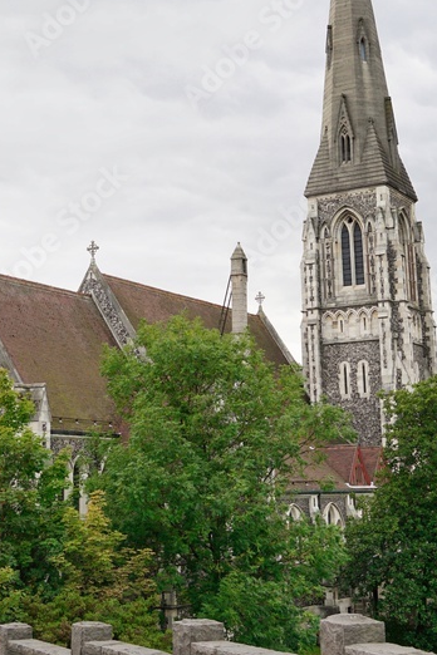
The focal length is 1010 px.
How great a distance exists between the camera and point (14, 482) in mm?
17719

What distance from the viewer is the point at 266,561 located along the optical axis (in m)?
20.4

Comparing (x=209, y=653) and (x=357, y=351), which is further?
(x=357, y=351)

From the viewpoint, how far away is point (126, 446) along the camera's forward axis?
22.8 m

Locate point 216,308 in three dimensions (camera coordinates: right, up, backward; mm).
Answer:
(-83, 784, -40132)

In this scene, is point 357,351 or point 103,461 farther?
point 357,351

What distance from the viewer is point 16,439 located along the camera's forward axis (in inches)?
687

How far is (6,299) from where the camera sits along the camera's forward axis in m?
30.1

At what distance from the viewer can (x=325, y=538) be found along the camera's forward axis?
21102 millimetres

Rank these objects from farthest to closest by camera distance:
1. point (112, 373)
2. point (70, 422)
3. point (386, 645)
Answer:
point (70, 422) > point (112, 373) > point (386, 645)

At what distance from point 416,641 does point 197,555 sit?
8.43 m

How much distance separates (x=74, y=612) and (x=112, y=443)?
7.55m

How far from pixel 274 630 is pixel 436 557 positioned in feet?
26.4

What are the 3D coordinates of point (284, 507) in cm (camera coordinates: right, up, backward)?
(134, -367, -2116)

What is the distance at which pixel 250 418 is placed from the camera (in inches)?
877

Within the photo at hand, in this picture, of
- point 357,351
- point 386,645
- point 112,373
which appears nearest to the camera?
point 386,645

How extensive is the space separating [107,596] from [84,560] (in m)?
1.05

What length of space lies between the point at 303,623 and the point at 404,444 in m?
7.93

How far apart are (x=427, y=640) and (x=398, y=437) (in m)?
5.09

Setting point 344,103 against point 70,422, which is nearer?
point 70,422

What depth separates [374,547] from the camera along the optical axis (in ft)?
88.1

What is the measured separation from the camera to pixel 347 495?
125 ft

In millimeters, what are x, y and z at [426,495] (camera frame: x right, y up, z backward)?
(5344, -4293, -26835)
